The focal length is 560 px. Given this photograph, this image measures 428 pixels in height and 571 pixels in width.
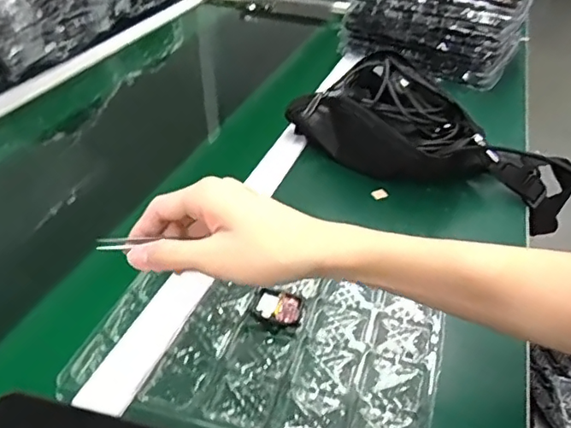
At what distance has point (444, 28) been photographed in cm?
93.6

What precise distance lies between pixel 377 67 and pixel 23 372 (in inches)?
21.69

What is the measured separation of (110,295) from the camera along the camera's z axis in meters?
0.623

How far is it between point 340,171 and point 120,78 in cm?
69.4

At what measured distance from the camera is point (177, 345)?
0.477m

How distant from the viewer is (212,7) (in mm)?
1426

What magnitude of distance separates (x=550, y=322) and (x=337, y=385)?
0.171 m

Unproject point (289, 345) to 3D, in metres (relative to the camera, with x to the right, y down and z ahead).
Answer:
(0.004, 0.113, 0.476)

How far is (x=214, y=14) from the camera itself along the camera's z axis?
1.448 m

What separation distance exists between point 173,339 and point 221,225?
14.6cm

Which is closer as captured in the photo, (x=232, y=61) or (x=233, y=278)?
(x=233, y=278)

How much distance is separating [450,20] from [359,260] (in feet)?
2.287

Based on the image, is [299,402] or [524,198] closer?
[299,402]

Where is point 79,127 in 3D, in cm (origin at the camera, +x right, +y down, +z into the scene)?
(-39.5, -16.6, 112.2)

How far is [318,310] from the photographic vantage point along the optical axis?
509 mm

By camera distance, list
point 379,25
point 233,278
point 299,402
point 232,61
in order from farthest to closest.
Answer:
point 232,61
point 379,25
point 299,402
point 233,278

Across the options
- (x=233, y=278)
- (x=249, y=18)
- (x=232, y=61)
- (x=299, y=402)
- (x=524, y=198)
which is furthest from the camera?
(x=232, y=61)

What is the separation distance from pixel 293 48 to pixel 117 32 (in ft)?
1.460

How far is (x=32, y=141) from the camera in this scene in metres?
1.010

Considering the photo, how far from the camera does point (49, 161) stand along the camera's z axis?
3.434ft

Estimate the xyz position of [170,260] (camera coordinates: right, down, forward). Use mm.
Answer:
(-80, 33, 396)

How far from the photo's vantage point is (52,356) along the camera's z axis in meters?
0.604
